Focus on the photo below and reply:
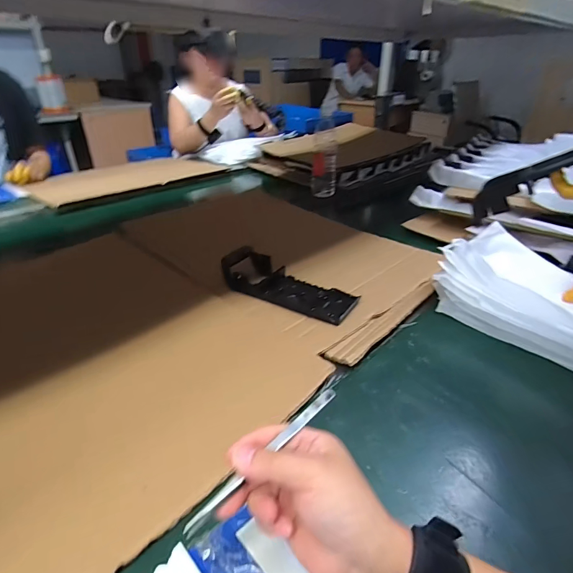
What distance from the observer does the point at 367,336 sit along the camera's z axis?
0.498 metres

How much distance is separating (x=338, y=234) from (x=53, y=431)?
643 millimetres

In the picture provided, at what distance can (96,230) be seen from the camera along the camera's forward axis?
1060 millimetres

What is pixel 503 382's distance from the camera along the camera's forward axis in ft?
1.492

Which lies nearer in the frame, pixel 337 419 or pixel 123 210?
pixel 337 419

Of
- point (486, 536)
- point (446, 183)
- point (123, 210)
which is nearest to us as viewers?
point (486, 536)

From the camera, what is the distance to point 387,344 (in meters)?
0.512

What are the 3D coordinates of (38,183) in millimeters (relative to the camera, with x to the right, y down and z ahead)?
(-803, -334, 1219)

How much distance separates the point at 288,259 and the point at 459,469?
53.8 cm

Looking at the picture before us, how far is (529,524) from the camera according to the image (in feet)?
1.074

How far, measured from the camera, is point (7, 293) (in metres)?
0.569

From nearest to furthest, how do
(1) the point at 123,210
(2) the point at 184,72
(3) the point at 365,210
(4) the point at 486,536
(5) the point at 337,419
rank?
(4) the point at 486,536, (5) the point at 337,419, (1) the point at 123,210, (3) the point at 365,210, (2) the point at 184,72

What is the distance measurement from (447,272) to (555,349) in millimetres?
164

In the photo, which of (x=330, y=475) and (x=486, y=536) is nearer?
(x=330, y=475)

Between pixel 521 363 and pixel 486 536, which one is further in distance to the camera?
pixel 521 363

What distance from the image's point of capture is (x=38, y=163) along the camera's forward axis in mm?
1222

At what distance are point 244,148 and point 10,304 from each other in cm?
108.3

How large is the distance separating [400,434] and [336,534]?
7.87 inches

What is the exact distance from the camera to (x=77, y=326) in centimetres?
53.3

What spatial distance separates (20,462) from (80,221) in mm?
807

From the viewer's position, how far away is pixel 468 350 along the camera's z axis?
1.653 ft

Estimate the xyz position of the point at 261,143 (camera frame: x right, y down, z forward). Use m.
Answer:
(-0.094, -0.544, 1.426)

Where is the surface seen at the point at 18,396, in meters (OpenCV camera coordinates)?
(-0.301, 0.123, 0.423)
